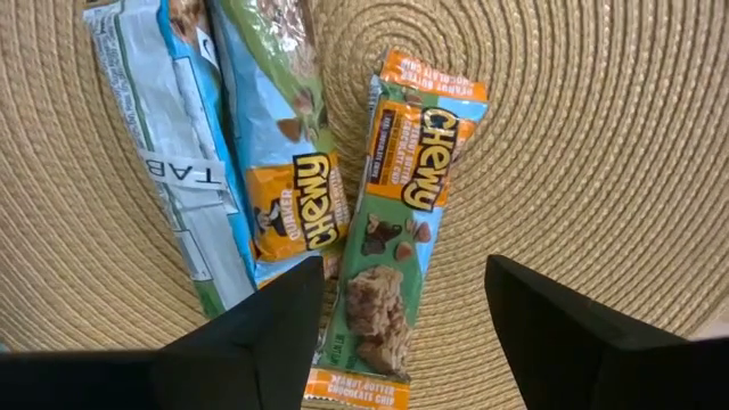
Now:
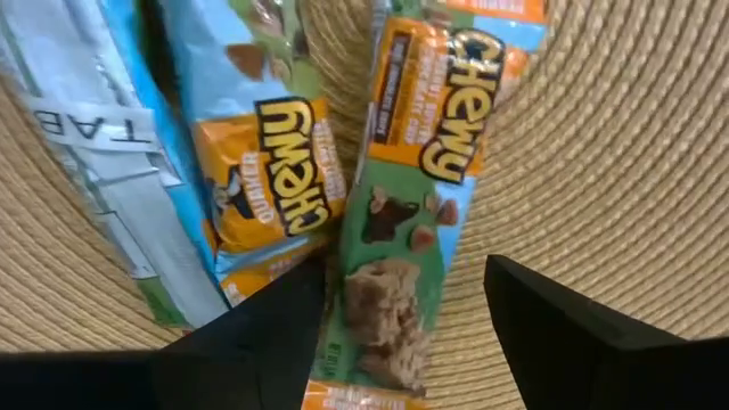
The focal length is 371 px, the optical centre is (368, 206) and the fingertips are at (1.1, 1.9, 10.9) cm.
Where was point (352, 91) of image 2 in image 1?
[353, 145]
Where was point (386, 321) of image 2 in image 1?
[379, 316]
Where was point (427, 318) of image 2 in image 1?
[409, 313]
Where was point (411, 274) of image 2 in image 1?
[397, 278]
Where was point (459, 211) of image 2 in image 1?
[431, 231]
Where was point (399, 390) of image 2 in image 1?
[389, 375]
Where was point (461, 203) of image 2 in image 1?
[432, 225]
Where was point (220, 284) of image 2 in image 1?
[257, 285]
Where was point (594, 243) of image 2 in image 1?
[537, 257]
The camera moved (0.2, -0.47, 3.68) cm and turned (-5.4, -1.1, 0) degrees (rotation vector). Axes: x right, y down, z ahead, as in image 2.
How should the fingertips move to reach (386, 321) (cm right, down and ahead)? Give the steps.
Same point in image 1: (379, 316)
Lens distortion: small
With the camera's turn undone = (379, 316) rotated by (5.4, 1.1, 0) degrees = (386, 279)
Parallax in y = 279 - 321 = -42 px
Pixels from centre = 279 - 206 = 73 px
Depth = (focal length × move down - pixels from centre × move ahead) / parallax = (371 × (-0.47) - 73 × 3.68) / (-42) = (-174.37 - 268.64) / (-42) = -443.01 / (-42) = 10.5 cm
Right of the camera = (x - centre x) × depth / focal length = (386 - 368) × 10.5 / 371 = 0.5 cm
Down from the camera = (y - centre y) × depth / focal length = (321 - 206) × 10.5 / 371 = 3.3 cm
Offset = (right, down, depth) - fingertips = (0.5, 3.3, 10.5) - (1.1, 1.9, 10.9) = (-0.6, 1.4, -0.4) cm
Would the fingertips close on that exact spot? maybe
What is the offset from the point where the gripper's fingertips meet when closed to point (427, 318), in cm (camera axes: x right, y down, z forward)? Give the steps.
Same point in image 1: (409, 313)
Lens distortion: small
With the camera's turn undone = (409, 313) rotated by (5.4, 1.1, 0) degrees = (415, 276)
Parallax in y = 276 - 318 = -42 px
Pixels from centre = 276 - 206 = 70 px
Depth = (focal length × move down - pixels from centre × move ahead) / parallax = (371 × (-0.47) - 70 × 3.68) / (-42) = (-174.37 - 257.6) / (-42) = -431.97 / (-42) = 10.3 cm
Right of the camera = (x - centre x) × depth / focal length = (427 - 368) × 10.3 / 371 = 1.6 cm
Down from the camera = (y - centre y) × depth / focal length = (318 - 206) × 10.3 / 371 = 3.1 cm
Offset = (right, down, depth) - fingertips = (1.6, 3.1, 10.3) - (1.1, 1.9, 10.9) = (0.5, 1.2, -0.6) cm
Would the fingertips close on that exact spot? yes
